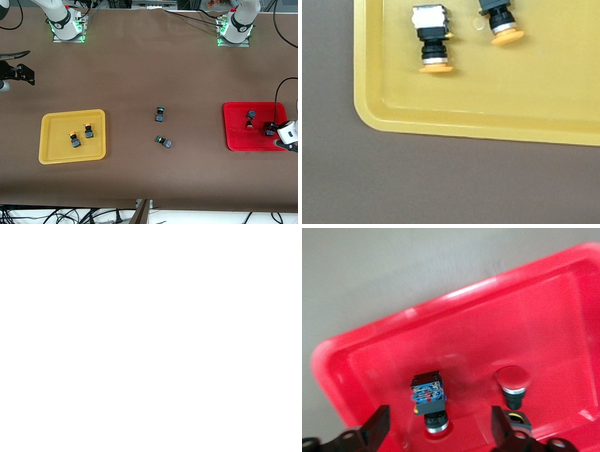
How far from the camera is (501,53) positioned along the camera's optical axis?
53.6cm

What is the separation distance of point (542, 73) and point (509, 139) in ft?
0.29

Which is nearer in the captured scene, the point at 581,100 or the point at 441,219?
the point at 581,100

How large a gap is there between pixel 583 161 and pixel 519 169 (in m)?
0.08

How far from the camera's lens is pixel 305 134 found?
598 millimetres

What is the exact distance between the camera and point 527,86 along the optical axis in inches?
21.07

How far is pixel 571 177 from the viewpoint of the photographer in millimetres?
537

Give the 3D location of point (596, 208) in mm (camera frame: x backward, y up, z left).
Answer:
(-535, -121, -182)

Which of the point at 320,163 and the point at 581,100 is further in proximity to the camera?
the point at 320,163

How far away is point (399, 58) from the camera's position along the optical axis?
0.56 metres

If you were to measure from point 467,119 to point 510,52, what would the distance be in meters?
0.10

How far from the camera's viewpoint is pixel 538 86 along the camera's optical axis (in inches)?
20.97

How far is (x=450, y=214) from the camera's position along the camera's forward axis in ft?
1.89

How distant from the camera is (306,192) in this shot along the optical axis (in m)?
0.61

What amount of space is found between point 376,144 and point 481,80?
155 mm

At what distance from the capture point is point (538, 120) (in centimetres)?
53.5

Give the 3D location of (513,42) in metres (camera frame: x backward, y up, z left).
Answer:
(-0.530, 0.083, -0.076)

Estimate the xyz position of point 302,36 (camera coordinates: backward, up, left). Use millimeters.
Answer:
(-581, 91, 174)

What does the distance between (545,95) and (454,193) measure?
0.553 ft

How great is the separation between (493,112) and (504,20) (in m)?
0.11
